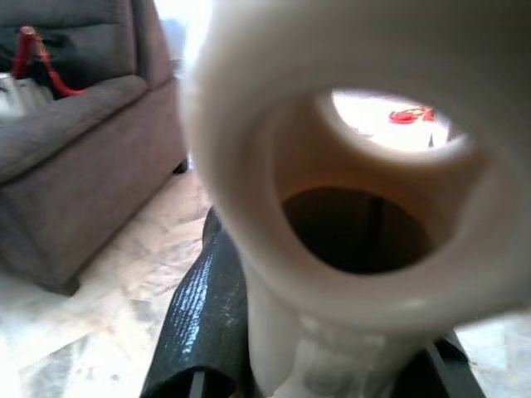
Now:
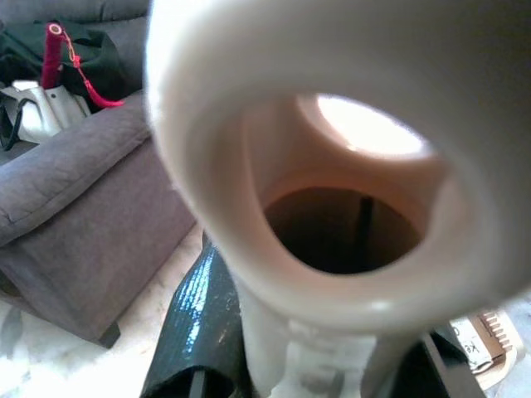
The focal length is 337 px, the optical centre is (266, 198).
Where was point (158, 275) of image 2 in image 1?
[115, 241]
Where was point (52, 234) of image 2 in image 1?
[26, 184]
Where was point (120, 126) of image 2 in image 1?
[81, 108]
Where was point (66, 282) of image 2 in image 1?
[36, 226]
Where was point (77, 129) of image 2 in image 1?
[45, 109]
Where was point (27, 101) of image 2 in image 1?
[0, 89]
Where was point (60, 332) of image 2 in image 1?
[26, 288]
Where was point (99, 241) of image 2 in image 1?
[63, 197]
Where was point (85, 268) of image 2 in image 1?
[52, 217]
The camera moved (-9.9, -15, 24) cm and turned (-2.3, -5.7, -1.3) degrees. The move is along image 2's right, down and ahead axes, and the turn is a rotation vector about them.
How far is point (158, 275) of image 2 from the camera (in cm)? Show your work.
Same point in image 1: (115, 241)
Lens distortion: small
Corrected for the turn = (115, 241) rotated by (2.3, 5.7, 1.3) degrees = (153, 223)
Disparity in y = 223 - 275 = -52 px
Pixels from centre = 223 - 198 = 25 px
Depth = (focal length · move down - pixels from centre · move ahead) / disparity = (337 · (-15) - 25 · 24) / (-52) = (-5055 - 600) / (-52) = -5655 / (-52) = 108.8 cm
